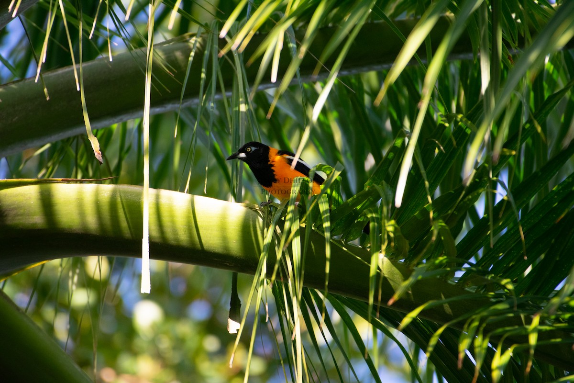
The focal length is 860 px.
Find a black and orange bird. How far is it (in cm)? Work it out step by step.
Pixel: (275, 169)
Opposite edges: (238, 150), (319, 190)
Size in pixels = √((319 − 238)² + (190 − 150)²) = 90 px
Real size ≈ 13.5 cm
Distance from the camera = focal length × real size / size in pixels = 860 × 13.5 / 90 = 129.0 cm
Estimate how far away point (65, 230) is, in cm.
76.6
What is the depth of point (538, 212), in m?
0.76
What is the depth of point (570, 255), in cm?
75.2
